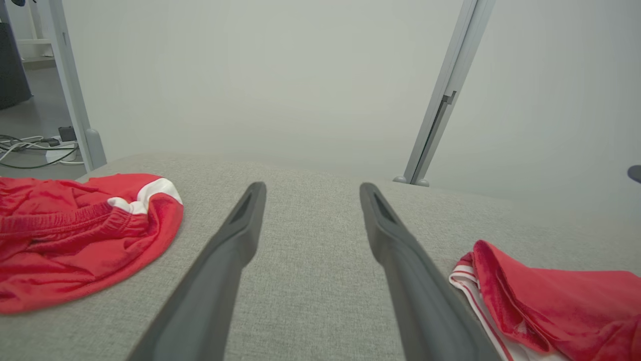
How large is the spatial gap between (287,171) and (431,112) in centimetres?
45.3

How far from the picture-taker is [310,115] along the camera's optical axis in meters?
0.677

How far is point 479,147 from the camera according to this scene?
686 mm

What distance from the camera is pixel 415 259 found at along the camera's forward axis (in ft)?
0.222

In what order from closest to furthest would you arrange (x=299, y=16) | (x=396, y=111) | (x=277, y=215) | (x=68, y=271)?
(x=68, y=271), (x=277, y=215), (x=299, y=16), (x=396, y=111)

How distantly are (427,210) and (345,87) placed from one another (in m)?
0.404

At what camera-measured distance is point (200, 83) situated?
0.658m

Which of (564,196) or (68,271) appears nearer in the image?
(68,271)

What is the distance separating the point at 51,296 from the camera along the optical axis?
17.0 centimetres

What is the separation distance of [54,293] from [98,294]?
0.096 ft

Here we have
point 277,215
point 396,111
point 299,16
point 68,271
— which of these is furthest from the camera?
point 396,111

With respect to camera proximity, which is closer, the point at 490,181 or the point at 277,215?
the point at 277,215

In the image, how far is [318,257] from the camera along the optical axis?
0.249 meters

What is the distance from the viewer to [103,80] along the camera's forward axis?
67.2 centimetres

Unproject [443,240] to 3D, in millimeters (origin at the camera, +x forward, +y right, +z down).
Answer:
(297, 152, 81)

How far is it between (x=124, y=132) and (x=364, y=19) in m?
0.769

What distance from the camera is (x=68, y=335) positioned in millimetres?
159

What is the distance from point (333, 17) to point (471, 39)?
0.331m

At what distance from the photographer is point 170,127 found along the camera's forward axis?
2.375ft

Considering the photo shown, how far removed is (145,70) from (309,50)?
44.9 centimetres

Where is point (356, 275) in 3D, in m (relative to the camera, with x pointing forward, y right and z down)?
(0.236, 0.036, 0.098)

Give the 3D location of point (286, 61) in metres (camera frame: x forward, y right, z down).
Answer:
(0.617, -0.082, -0.285)

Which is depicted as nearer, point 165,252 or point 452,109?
point 165,252
